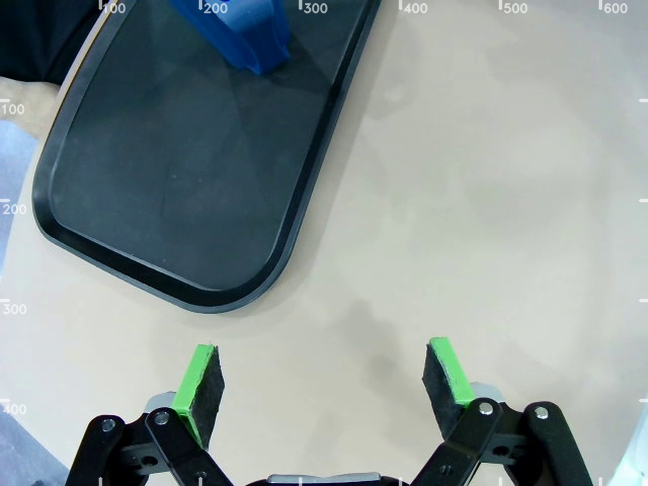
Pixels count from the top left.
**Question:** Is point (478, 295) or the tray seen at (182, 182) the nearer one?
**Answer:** Point (478, 295)

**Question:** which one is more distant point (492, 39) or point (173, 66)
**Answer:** Point (173, 66)

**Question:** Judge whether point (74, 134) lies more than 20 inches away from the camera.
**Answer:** No

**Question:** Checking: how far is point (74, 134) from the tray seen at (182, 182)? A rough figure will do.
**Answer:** 6 inches

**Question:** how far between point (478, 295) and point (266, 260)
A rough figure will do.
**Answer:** 5 inches

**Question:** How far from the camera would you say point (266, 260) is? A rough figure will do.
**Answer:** 9 inches

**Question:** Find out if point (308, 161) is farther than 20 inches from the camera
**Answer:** No

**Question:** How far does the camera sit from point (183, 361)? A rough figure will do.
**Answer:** 10 inches

